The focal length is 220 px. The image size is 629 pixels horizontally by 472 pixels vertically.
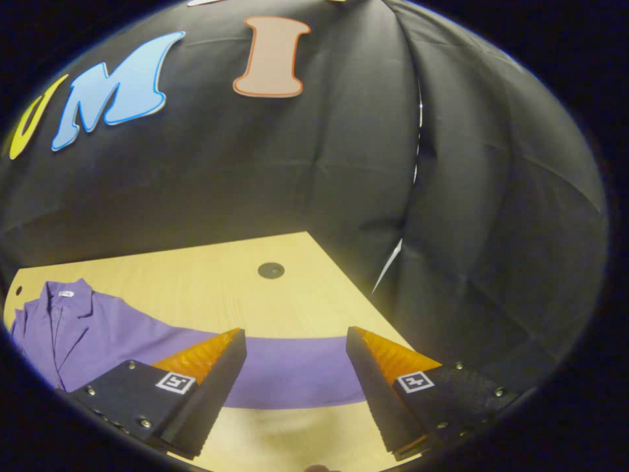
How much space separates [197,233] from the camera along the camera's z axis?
1.525 feet

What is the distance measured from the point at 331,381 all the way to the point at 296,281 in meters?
0.227

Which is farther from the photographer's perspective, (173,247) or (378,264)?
(378,264)

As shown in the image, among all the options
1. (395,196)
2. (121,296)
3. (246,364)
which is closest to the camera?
(246,364)

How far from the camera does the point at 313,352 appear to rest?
0.244 metres

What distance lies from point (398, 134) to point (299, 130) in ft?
0.832

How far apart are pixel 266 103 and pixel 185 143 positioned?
19.8 centimetres

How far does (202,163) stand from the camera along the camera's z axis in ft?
1.241

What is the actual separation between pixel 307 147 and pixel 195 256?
0.397 meters

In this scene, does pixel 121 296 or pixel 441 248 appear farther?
pixel 441 248

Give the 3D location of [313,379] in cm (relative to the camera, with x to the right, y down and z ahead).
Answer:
(0.3, 19.9, 20.3)

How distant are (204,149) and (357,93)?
0.390 m

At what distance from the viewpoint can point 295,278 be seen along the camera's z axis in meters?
0.401

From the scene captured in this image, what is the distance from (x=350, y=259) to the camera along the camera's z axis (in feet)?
1.997

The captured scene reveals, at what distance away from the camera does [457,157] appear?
385 millimetres

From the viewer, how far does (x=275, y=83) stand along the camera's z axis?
33.5 cm

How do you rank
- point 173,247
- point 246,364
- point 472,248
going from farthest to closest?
1. point 173,247
2. point 472,248
3. point 246,364

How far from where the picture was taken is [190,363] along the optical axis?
0.257 feet

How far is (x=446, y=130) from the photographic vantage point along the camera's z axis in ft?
1.262

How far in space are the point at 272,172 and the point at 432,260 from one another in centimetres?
46.6

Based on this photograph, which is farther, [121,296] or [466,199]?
[466,199]

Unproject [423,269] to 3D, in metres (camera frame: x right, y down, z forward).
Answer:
(0.290, 0.098, 0.496)

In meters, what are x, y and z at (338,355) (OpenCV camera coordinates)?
(0.036, 0.182, 0.240)
